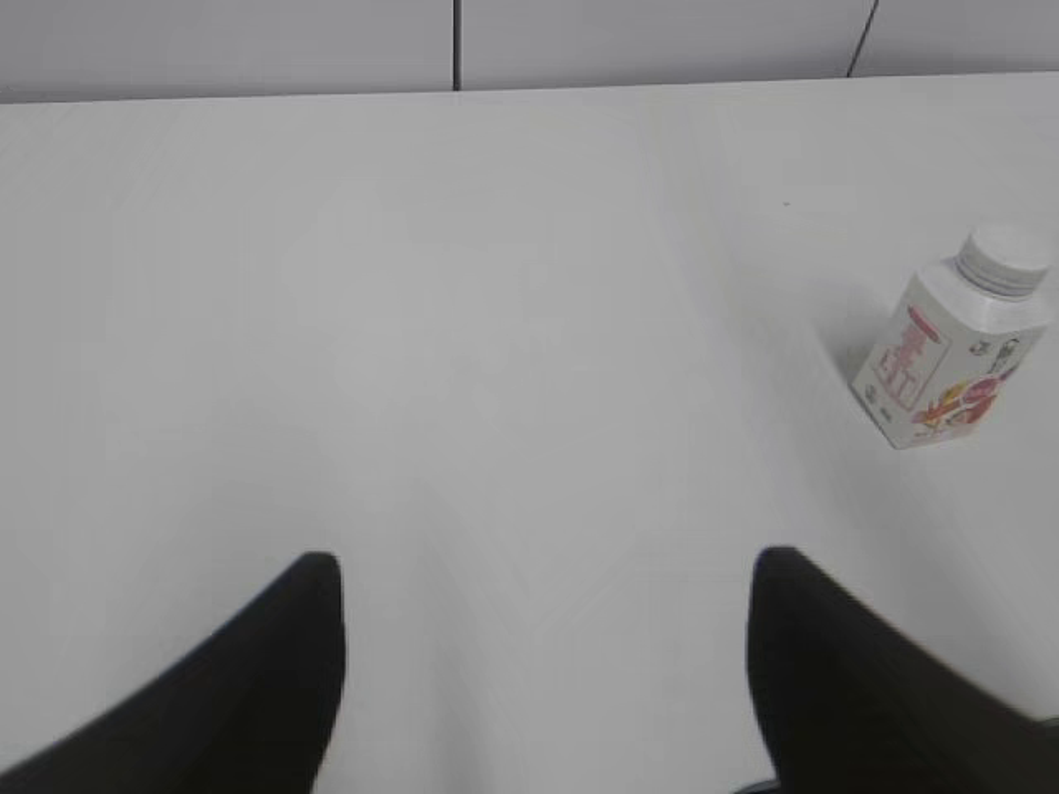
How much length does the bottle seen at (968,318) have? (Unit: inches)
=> 5.2in
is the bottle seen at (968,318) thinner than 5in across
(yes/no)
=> yes
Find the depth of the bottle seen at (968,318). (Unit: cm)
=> 41.0cm
